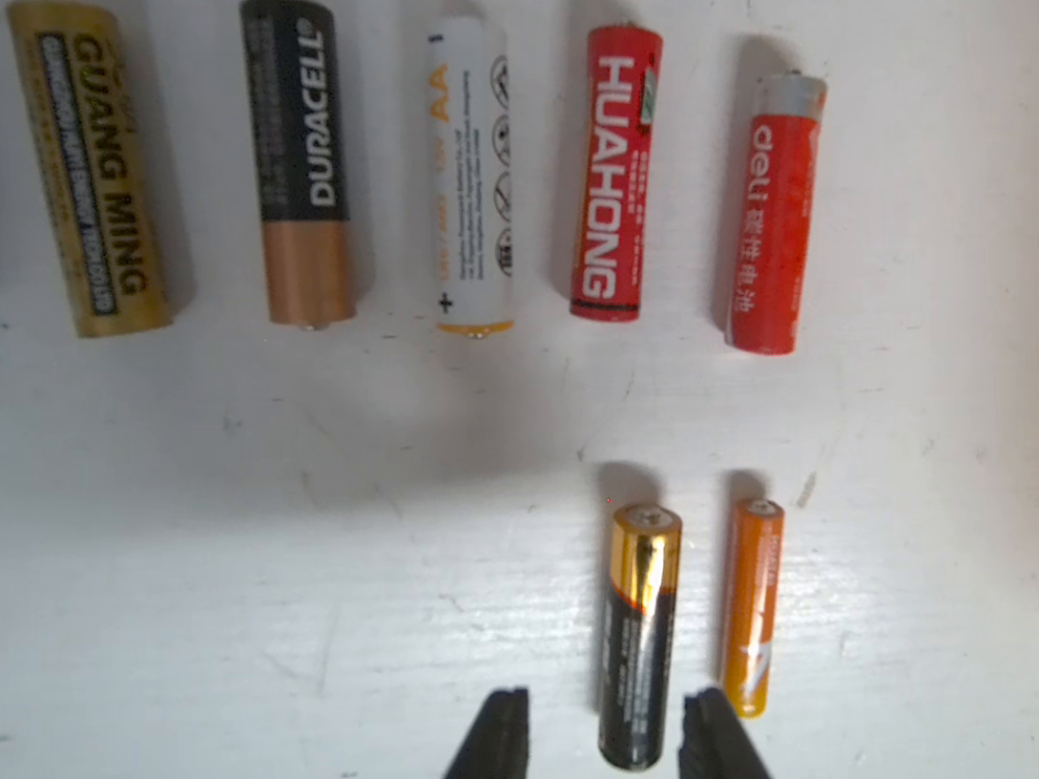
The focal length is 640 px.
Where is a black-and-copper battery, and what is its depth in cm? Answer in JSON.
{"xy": [648, 532], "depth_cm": 12.3}
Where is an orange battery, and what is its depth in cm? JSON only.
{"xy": [756, 515], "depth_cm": 13.0}
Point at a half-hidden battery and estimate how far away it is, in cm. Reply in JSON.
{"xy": [69, 46], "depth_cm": 9.4}
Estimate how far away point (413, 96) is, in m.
0.114
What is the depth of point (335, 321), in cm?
10.8
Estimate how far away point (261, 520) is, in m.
0.121
